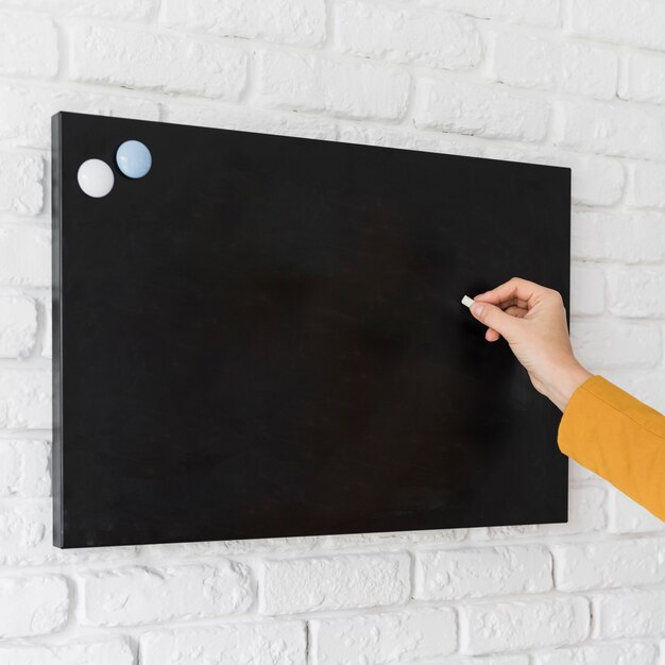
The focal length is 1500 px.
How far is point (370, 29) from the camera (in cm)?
161.1
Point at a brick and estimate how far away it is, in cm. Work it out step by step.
Pixel: (157, 61)
Edge pixels: (72, 50), (244, 73)
Span in pixels = √((244 − 72)² + (73 − 50)²) = 174 px
Actual span ≈ 17.5 cm
Depth = focal length × actual span / span in pixels = 1500 × 17.5 / 174 = 150.9 cm
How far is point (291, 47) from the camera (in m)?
1.58
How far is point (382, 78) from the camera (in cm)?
161.8
